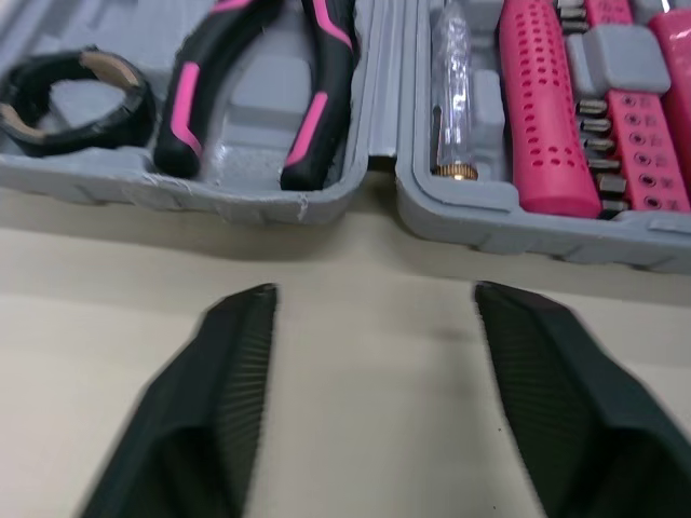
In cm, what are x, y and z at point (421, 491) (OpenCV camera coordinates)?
(1.7, 5.0, 9.2)

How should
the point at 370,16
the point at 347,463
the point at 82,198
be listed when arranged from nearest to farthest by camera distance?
the point at 347,463, the point at 82,198, the point at 370,16

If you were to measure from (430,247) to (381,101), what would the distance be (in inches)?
1.73

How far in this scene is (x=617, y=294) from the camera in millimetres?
113

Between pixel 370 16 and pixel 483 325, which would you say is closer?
pixel 483 325

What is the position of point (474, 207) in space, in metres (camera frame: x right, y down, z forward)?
(0.032, -0.013, 0.104)

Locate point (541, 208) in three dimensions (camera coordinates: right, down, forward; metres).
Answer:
(0.053, -0.014, 0.114)

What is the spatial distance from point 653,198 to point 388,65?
0.084 meters

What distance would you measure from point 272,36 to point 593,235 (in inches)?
4.66

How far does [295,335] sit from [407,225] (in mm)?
42

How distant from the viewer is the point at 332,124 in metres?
0.120

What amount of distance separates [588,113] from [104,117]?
14.6cm

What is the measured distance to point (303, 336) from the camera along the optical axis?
4.18 inches

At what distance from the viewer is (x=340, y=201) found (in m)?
0.107

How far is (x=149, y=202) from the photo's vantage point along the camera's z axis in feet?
0.368

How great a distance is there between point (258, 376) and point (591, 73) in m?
0.138

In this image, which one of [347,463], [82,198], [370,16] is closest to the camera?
[347,463]

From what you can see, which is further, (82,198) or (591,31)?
(591,31)

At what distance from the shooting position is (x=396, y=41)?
0.433 feet

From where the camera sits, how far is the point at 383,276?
0.371ft

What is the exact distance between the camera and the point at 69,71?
0.418 feet

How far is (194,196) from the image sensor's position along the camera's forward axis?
4.13 inches

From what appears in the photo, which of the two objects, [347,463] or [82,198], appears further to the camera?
[82,198]
